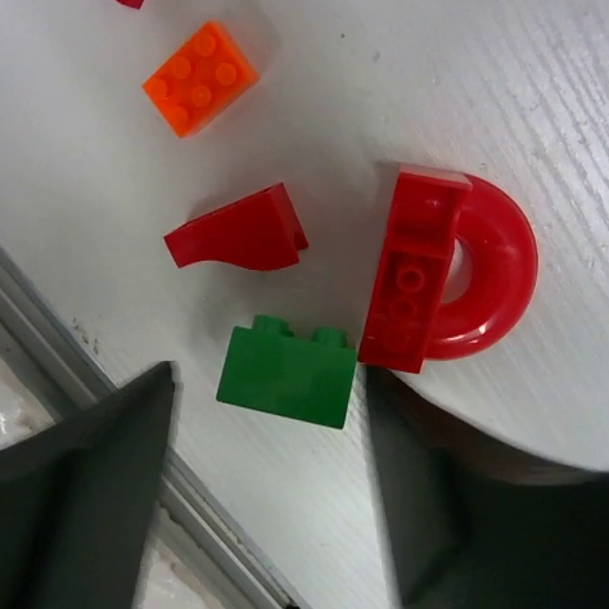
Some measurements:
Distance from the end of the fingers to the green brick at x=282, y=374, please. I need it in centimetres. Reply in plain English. The green brick at x=282, y=374 sits 3 centimetres from the gripper's fingertips.
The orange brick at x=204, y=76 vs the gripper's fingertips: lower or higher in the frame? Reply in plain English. The orange brick at x=204, y=76 is higher in the frame.
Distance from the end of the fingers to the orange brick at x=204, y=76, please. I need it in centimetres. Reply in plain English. The orange brick at x=204, y=76 sits 8 centimetres from the gripper's fingertips.
